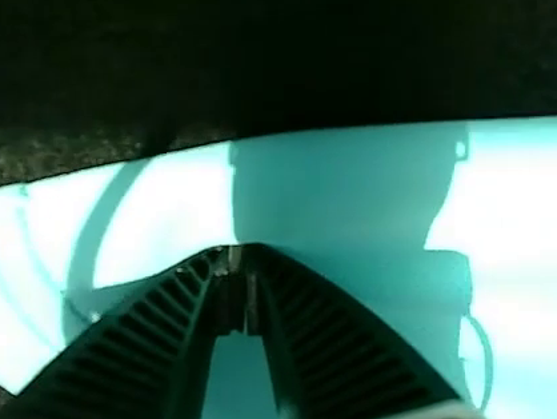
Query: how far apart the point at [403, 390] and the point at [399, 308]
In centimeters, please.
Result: 4.5 cm
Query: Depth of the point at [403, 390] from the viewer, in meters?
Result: 0.088 m
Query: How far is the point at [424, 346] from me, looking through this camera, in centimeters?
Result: 13.7 cm
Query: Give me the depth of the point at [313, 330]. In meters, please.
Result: 0.101 m
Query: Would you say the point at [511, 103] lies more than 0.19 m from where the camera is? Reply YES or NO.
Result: NO
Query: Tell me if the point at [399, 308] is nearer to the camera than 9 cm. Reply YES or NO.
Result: NO
